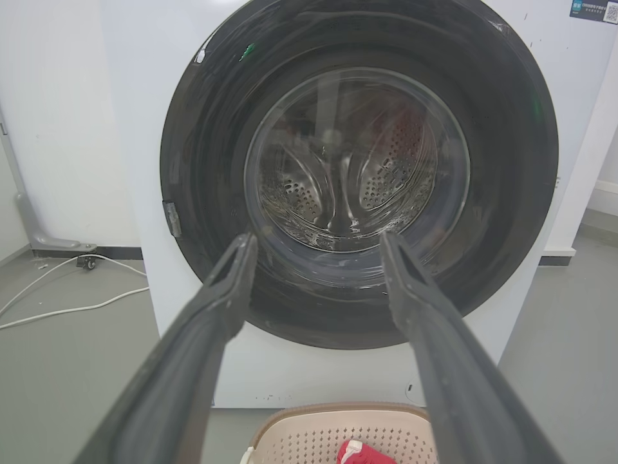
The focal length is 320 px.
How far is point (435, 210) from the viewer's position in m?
0.464

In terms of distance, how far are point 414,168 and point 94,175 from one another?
1.013 m

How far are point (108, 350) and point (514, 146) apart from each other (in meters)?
0.942

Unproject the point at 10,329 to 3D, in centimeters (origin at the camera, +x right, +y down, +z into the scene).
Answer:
(-79.3, 26.0, 84.5)

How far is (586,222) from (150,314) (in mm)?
1834

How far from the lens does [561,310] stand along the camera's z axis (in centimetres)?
93.4

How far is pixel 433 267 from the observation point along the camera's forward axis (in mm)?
456

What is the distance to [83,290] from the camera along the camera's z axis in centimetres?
99.8

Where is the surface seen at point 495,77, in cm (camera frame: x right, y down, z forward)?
(20.4, -16.9, 32.5)

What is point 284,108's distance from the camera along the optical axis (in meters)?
0.394

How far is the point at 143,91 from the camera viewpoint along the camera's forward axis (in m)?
0.374

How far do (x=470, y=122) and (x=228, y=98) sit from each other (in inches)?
11.30

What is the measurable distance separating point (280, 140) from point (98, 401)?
2.185 feet

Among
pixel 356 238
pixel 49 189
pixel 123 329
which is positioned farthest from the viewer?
pixel 49 189

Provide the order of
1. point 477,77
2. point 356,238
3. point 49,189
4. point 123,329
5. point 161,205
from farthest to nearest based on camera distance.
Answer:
point 49,189 > point 123,329 > point 356,238 > point 161,205 > point 477,77

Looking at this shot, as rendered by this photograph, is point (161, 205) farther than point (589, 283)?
No

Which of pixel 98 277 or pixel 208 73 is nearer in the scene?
pixel 208 73

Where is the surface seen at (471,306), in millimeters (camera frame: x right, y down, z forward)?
(238, 109, 452)

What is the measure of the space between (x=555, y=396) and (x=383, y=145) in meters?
0.715

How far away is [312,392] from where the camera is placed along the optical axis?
598mm

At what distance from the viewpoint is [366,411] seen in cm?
50.5

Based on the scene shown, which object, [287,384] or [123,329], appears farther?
[123,329]

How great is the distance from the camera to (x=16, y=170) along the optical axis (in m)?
1.007
